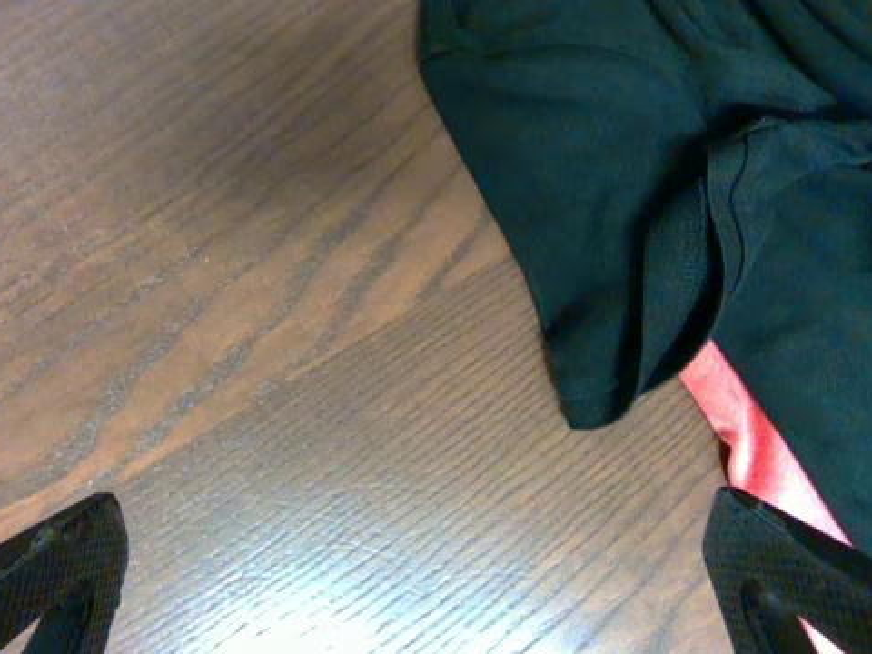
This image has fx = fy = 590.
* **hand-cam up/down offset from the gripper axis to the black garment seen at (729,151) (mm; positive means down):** -37
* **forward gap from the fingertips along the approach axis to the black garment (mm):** 173
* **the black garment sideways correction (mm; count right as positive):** 127
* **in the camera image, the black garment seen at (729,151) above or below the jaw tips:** above
